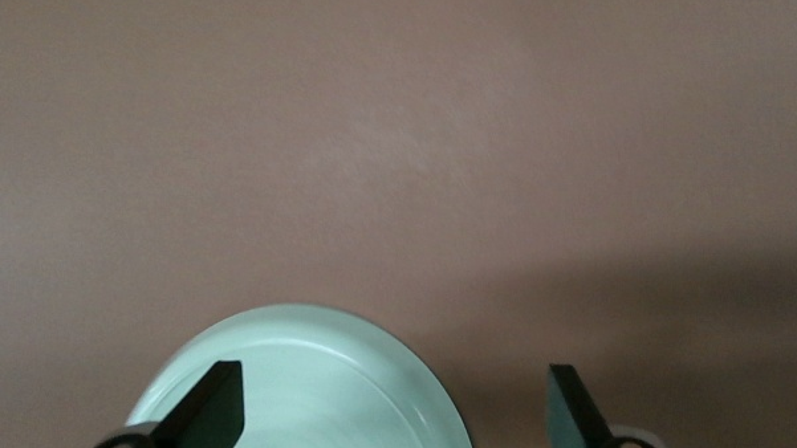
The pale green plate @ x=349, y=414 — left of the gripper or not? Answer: yes
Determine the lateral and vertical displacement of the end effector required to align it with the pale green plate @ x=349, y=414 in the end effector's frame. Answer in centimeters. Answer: 2.5cm to the left / 4.6cm down
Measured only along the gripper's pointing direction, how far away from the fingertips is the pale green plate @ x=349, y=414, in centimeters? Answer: 5.7cm
